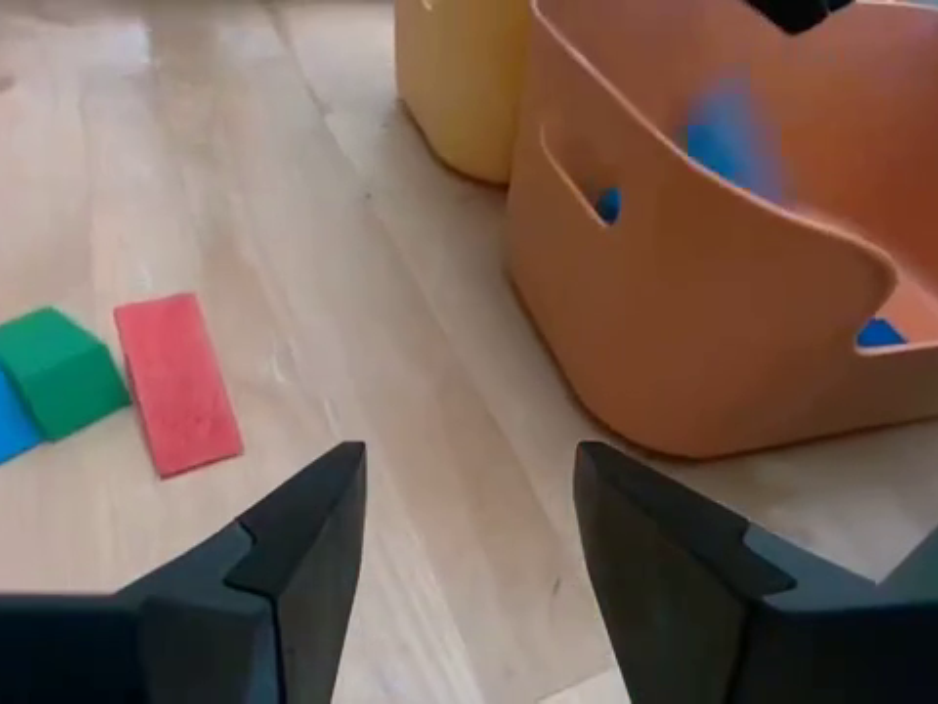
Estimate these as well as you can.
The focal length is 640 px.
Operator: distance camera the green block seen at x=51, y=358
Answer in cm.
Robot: 21.2 centimeters
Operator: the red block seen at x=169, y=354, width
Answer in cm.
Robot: 2.9 centimeters
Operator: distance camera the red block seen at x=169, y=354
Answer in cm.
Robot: 22.7 centimeters
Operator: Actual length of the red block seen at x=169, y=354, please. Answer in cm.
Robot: 6.3 centimeters
